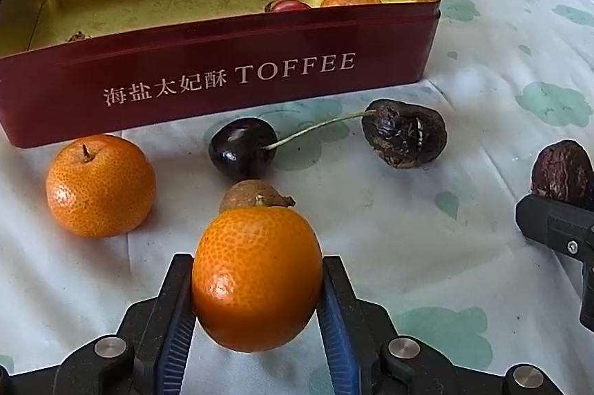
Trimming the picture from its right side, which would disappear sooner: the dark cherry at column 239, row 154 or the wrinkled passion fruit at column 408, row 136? The wrinkled passion fruit
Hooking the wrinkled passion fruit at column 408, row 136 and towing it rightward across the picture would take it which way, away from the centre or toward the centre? Away from the centre
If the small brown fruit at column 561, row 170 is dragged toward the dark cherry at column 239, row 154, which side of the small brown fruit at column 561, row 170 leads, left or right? Left
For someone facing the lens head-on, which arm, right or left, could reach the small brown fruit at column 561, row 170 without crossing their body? Left
